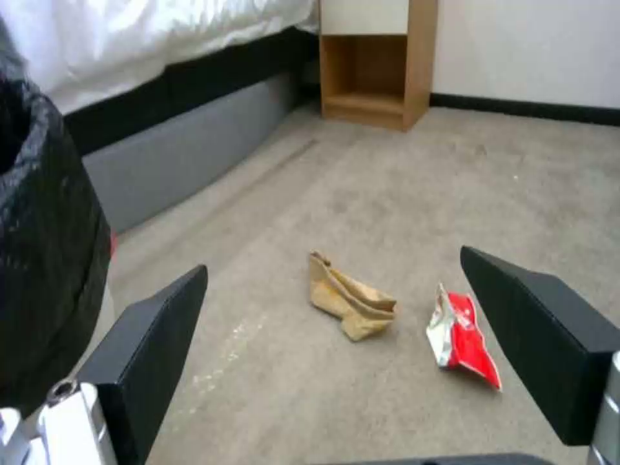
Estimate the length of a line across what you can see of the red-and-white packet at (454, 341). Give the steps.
Real span ≈ 7.6 cm
Edges: (433, 349), (481, 332)
Span in the image = √((481 − 433)² + (349 − 332)²) = 51 px
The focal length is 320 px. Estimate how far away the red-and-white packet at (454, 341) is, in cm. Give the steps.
Distance = focal length × real span / span in the image = 320 × 7.6 / 51 = 47.7 cm
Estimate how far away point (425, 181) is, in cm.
95.1
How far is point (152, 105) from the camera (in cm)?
86.2
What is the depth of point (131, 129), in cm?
83.6
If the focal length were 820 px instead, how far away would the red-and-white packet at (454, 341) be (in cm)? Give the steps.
Distance = focal length × real span / span in the image = 820 × 7.6 / 51 = 122.2 cm
